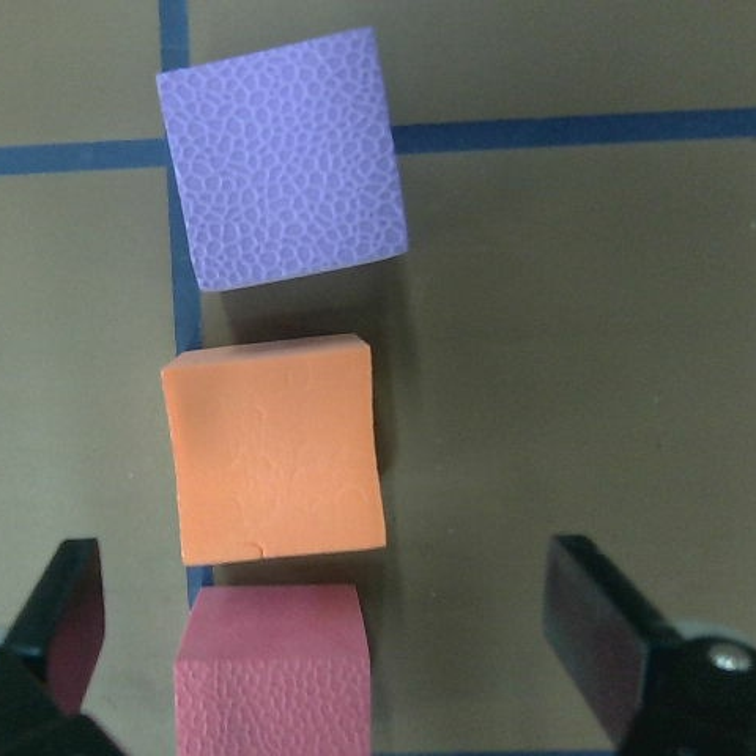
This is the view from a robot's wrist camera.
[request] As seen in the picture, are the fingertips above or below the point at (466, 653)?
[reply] above
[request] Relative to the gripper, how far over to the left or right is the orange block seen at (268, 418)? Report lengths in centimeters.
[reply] left by 1.3
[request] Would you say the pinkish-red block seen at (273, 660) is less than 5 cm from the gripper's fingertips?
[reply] no
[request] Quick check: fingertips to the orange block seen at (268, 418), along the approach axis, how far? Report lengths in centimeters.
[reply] 5.7
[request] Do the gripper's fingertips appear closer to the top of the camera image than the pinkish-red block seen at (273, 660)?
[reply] yes
